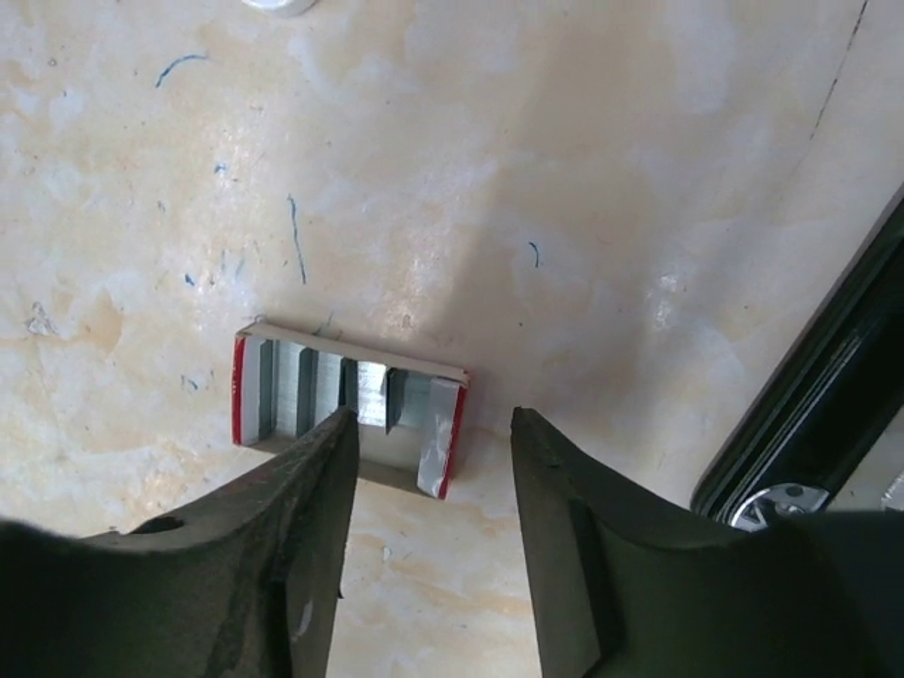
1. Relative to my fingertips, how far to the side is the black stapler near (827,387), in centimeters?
right by 9.2
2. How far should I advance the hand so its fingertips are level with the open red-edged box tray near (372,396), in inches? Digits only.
0.5
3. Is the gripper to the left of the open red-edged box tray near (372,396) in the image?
No.
